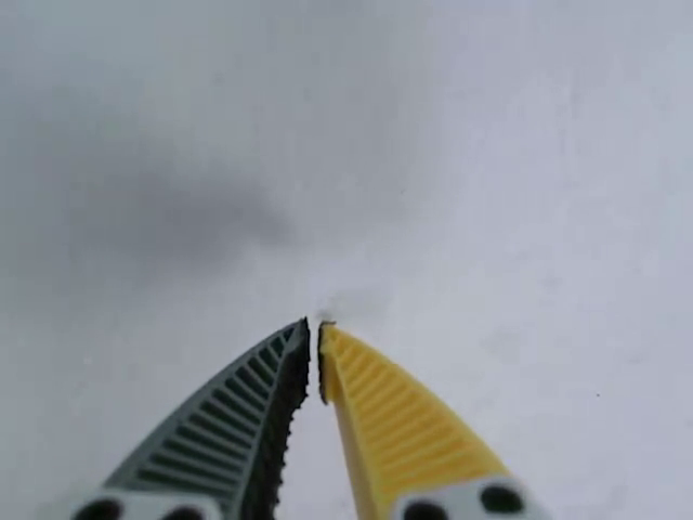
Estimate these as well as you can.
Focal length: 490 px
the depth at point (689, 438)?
19.3 centimetres
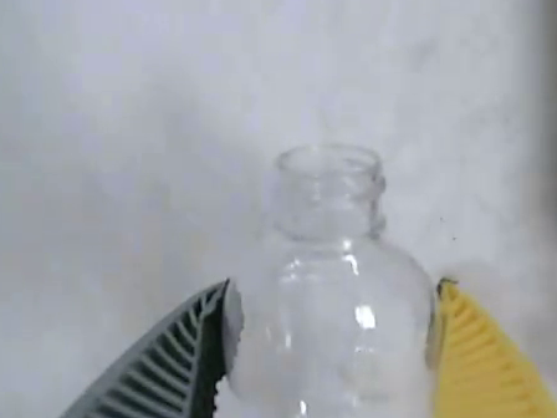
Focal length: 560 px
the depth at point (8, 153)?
18.3 centimetres
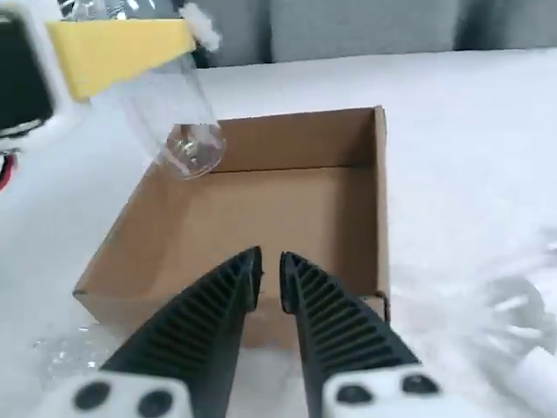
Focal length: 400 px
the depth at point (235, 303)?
11.1 centimetres
